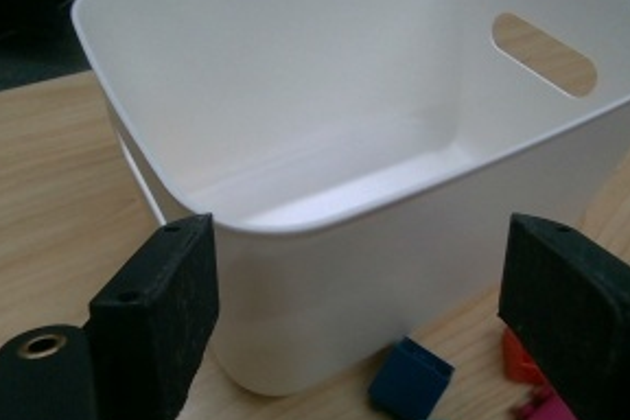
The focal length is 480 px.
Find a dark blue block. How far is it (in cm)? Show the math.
Position in the image: (412, 379)
Edge pixels: (392, 411), (429, 352)
Apparent size = √((429 - 392)² + (411 - 352)²) = 70 px
Physical size ≈ 3.7 cm
Distance from the camera = focal length · physical size / apparent size = 480 · 3.7 / 70 = 25.4 cm
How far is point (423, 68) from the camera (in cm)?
36.3
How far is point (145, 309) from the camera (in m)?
0.068
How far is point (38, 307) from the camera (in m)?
0.272
